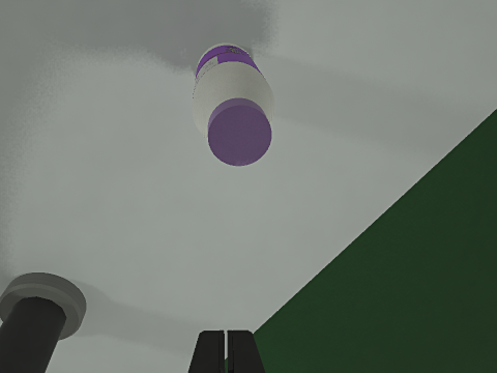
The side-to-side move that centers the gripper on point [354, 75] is 4.4 inches right.
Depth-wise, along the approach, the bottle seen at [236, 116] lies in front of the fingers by 3.0 inches.
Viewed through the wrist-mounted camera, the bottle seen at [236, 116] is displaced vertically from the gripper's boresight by 2.0 inches up.
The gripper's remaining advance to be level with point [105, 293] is 8.7 inches.
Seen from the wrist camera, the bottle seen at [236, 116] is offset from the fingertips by 0.2 inches right.
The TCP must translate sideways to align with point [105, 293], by 5.2 inches left.
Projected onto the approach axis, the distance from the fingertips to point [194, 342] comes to 8.8 inches.
